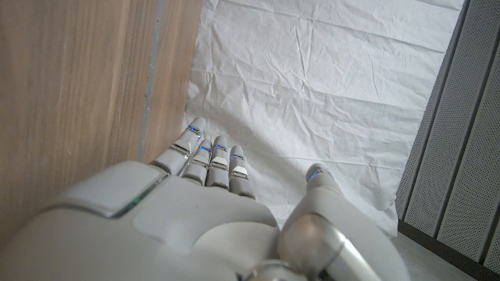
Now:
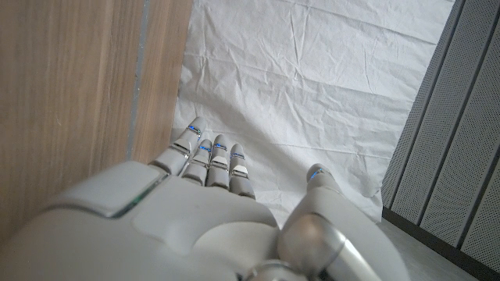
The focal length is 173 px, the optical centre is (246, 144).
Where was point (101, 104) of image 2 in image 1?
[111, 128]
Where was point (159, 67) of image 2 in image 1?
[168, 85]
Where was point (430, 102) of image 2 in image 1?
[438, 109]
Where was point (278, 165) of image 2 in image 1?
[287, 178]
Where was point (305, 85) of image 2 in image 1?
[312, 97]
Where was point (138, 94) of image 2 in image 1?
[148, 114]
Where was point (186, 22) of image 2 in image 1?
[193, 39]
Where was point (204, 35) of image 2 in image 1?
[211, 51]
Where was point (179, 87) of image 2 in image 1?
[186, 102]
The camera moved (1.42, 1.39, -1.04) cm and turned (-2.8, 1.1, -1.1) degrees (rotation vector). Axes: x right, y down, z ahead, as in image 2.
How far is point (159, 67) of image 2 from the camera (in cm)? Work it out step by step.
Match in image 1: (168, 85)
Lens distortion: small, but non-square pixels can throw off triangulation
Depth: about 36.4 cm
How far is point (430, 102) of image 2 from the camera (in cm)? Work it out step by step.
Match in image 1: (438, 109)
Lens distortion: small
Corrected for the turn = (438, 109) rotated by (2.8, -1.1, 1.1) degrees = (433, 105)
Shift in x = 433 - 430 = 3 px, too small to triangulate
Depth: about 120.5 cm
